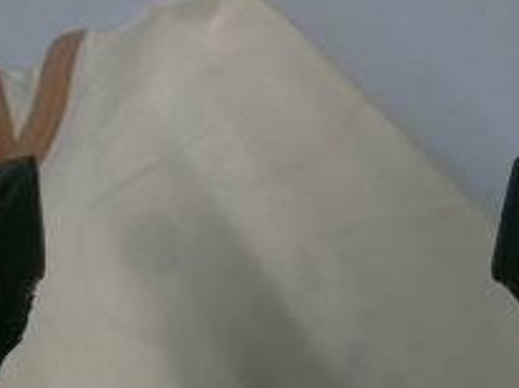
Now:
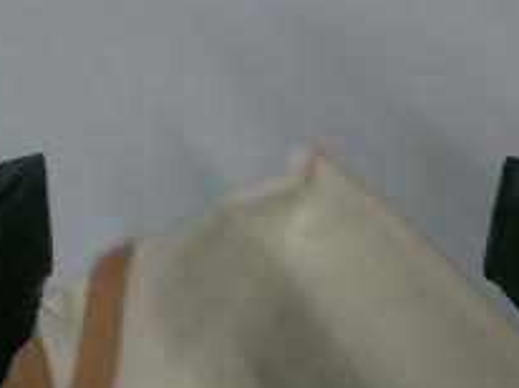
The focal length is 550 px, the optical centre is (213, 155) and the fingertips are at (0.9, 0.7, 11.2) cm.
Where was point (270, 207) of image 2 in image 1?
[192, 11]
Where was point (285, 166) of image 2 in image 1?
out of view
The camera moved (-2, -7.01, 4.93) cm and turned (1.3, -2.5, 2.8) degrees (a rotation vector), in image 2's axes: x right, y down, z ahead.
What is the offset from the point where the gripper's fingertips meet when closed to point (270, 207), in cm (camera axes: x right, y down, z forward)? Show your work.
In image 1: (192, 11)
Lens distortion: small
Without the rotation = (192, 11) rotated by (-1.3, 2.5, -2.8) degrees = (209, 25)
Disparity in y = 25 - 207 = -182 px
Pixels from centre = 25 - 155 = -130 px
Depth = (focal length · move down - pixels from centre · move ahead) / disparity = (550 · (-7.01) - (-130) · 4.93) / (-182) = (-3855.5 - (-640.9)) / (-182) = -3214.6 / (-182) = 17.7 cm
Right of the camera = (x - centre x) · depth / focal length = (270 - 213) · 17.7 / 550 = 1.8 cm
Down from the camera = (y - centre y) · depth / focal length = (207 - 155) · 17.7 / 550 = 1.7 cm
From the fingertips = (right, down, depth) - fingertips = (1.8, 1.7, 17.7) - (0.9, 0.7, 11.2) = (0.9, 1.0, 6.5) cm
If I closed now, would that point be between the fingertips? no
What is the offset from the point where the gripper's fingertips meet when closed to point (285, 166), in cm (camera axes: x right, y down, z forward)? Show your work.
In image 1: out of view, so can't triangulate
Estimated depth ≈ 18.0 cm
Right of the camera = (x - centre x) · depth / focal length = (285 - 213) · 18.0 / 550 = 2.4 cm
Down from the camera = (y - centre y) · depth / focal length = (166 - 155) · 18.0 / 550 = 0.4 cm
From the fingertips = (right, down, depth) - fingertips = (2.4, 0.4, 18.0) - (0.9, 0.7, 11.2) = (1.5, -0.3, 6.8) cm
If I closed now, would that point be between the fingertips? no
